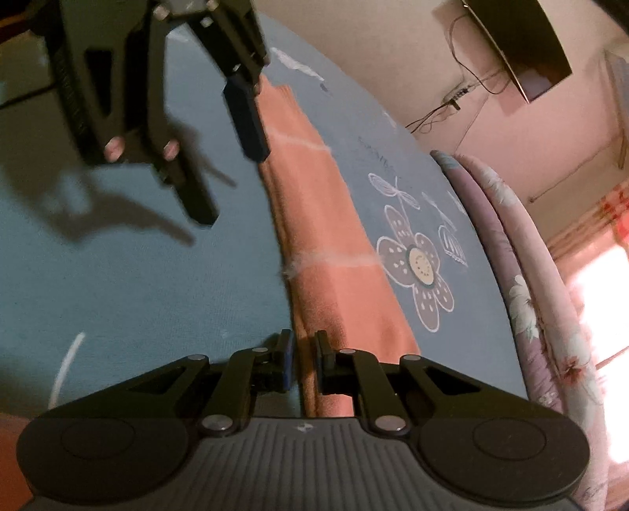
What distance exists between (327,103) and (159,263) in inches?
16.86

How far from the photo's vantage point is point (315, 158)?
0.912ft

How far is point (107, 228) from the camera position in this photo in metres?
0.123

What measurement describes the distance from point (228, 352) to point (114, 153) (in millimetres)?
102

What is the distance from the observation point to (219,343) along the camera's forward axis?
5.34 inches

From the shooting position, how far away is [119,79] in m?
0.068

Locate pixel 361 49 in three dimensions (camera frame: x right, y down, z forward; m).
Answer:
(0.271, -1.043, 1.085)

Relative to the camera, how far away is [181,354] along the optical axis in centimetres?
12.0

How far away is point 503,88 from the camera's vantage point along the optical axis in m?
1.113

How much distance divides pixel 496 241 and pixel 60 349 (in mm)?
936

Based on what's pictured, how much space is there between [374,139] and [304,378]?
48.8 cm

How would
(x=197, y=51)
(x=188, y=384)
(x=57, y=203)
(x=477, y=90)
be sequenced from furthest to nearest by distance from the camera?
(x=477, y=90)
(x=197, y=51)
(x=57, y=203)
(x=188, y=384)

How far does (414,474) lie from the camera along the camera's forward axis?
39mm

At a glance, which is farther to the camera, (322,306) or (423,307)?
(423,307)

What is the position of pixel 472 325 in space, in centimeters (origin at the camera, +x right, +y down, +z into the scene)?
(25.7, 8.6, 39.0)

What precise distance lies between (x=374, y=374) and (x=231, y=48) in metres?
0.168

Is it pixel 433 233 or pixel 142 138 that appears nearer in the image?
pixel 142 138

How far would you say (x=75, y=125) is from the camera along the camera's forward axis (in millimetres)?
66

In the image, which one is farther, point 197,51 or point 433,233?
point 433,233

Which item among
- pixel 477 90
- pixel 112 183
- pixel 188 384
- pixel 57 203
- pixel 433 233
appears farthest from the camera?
pixel 477 90

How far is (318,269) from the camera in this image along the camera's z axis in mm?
188

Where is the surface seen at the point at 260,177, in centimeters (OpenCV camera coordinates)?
(-3.5, -7.3, 22.3)

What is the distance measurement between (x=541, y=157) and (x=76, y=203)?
2.305 m
